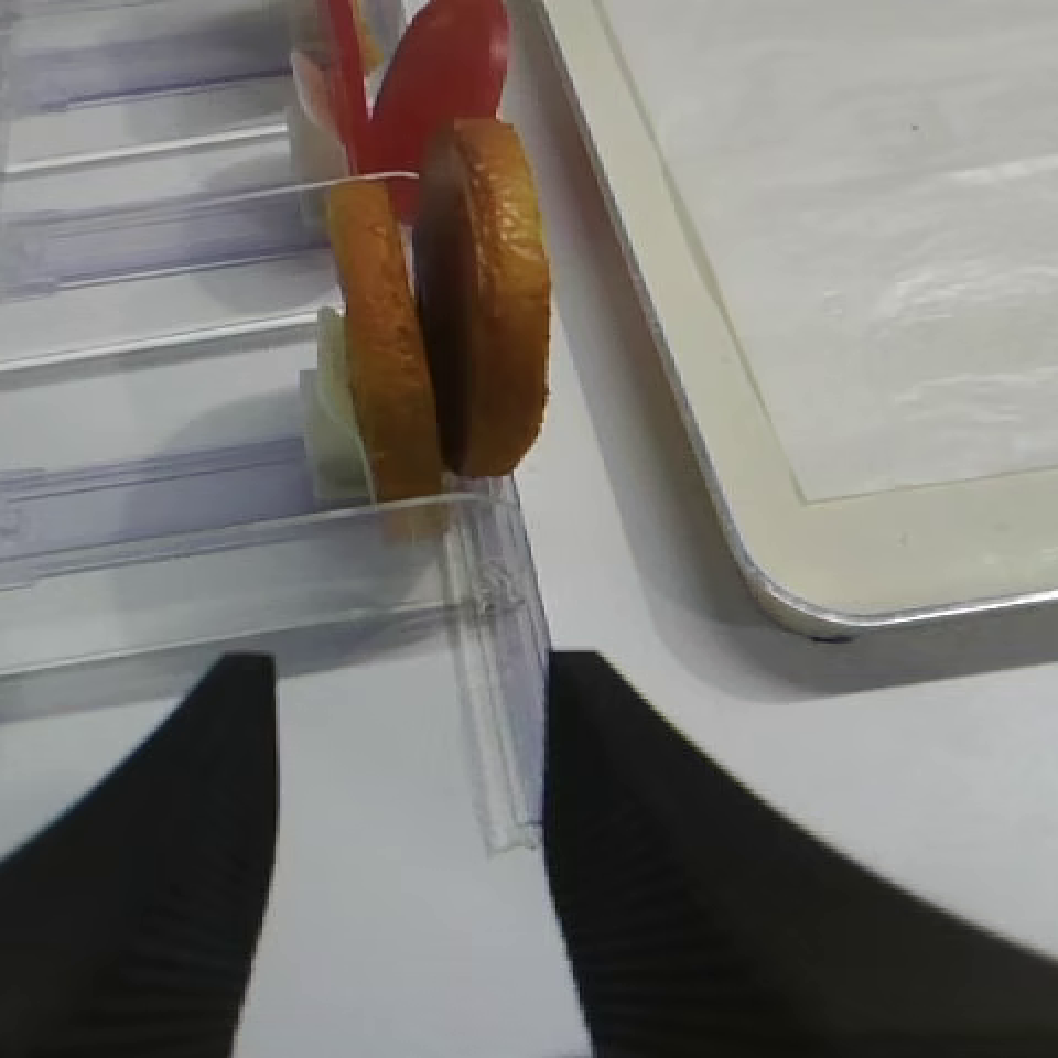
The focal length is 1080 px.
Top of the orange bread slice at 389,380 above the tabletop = 10.0 centimetres
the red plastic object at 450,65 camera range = 36.0 centimetres
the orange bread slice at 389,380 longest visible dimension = 8.1 centimetres
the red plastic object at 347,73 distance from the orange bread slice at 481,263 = 14.5 centimetres
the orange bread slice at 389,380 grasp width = 1.7 centimetres
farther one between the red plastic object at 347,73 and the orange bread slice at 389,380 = the red plastic object
